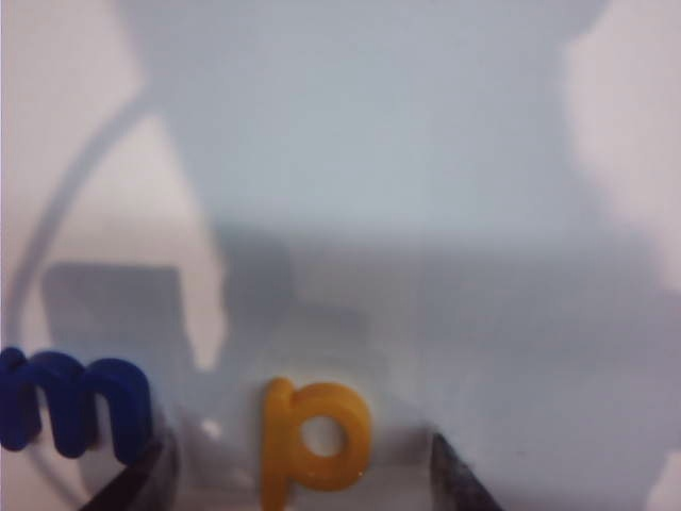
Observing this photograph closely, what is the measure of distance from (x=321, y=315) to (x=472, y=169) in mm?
40

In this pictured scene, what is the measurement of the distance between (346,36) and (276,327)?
0.183 ft

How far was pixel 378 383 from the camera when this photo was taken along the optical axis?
101mm

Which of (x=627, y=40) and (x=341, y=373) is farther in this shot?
(x=341, y=373)

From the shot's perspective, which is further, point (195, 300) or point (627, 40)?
point (195, 300)

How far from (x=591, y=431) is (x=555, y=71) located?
0.07 meters

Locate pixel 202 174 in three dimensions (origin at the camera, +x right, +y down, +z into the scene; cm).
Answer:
(-2.6, -1.5, 8.9)

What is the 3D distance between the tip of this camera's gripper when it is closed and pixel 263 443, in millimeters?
11

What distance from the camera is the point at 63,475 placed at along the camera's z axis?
11.6 cm

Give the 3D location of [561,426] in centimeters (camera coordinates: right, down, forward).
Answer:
(4.4, 3.6, 10.0)

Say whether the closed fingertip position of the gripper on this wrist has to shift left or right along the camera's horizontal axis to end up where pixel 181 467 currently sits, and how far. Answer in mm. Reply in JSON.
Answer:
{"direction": "left", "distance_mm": 29}

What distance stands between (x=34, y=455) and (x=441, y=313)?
0.331ft

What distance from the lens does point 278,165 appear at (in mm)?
88

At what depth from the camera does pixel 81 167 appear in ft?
0.30

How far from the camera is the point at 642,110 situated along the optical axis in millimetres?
80

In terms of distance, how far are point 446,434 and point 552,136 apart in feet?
0.21

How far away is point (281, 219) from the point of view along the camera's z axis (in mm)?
91

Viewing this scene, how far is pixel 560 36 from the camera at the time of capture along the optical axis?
7.7 centimetres

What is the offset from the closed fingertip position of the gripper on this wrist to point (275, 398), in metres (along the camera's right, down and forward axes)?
(-0.006, -0.008, 0.002)

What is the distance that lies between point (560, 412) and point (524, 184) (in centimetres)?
4.8

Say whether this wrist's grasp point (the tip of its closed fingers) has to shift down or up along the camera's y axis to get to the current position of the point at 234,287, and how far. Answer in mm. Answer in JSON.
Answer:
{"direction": "up", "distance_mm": 30}

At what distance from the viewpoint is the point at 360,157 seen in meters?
0.09

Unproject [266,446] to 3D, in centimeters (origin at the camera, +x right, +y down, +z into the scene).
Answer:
(-1.7, 4.0, 10.1)

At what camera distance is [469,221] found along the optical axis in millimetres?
88
